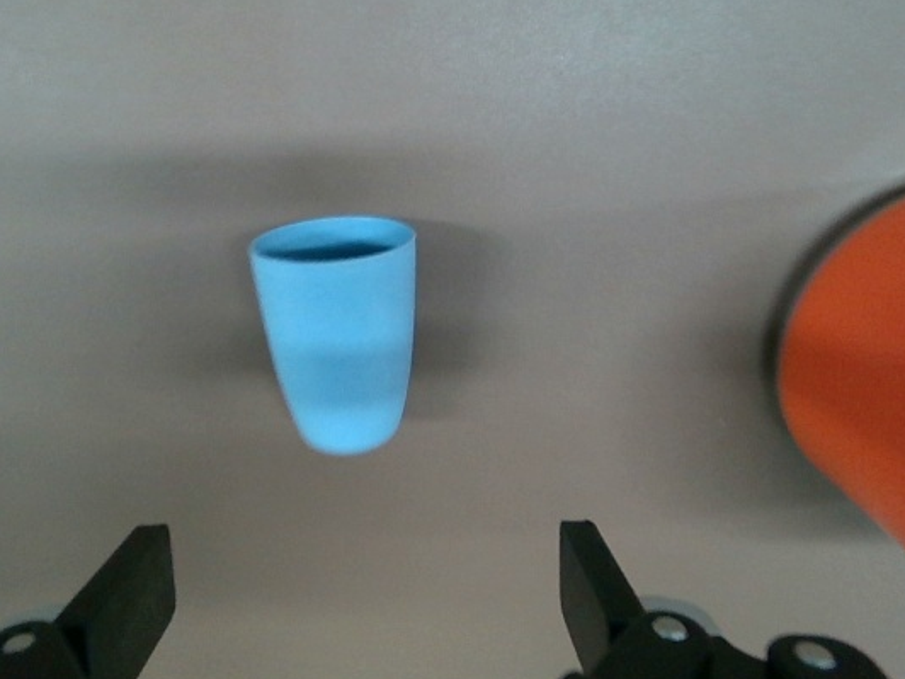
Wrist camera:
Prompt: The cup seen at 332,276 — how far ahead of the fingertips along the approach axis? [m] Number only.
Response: 0.117

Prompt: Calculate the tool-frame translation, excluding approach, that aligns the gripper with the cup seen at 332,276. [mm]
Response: left 21 and up 54

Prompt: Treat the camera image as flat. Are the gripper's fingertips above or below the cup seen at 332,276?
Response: below

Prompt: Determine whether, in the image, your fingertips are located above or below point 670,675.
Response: above

